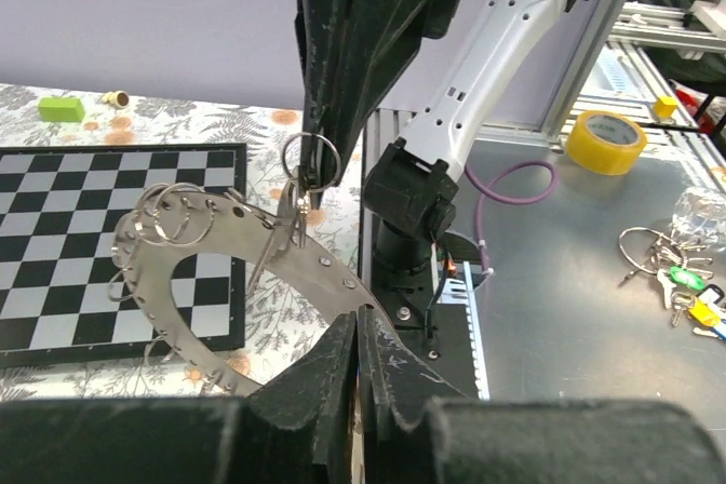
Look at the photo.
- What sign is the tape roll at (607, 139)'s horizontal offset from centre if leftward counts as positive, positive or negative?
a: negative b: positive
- a
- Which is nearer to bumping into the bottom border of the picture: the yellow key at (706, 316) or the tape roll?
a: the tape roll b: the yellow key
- b
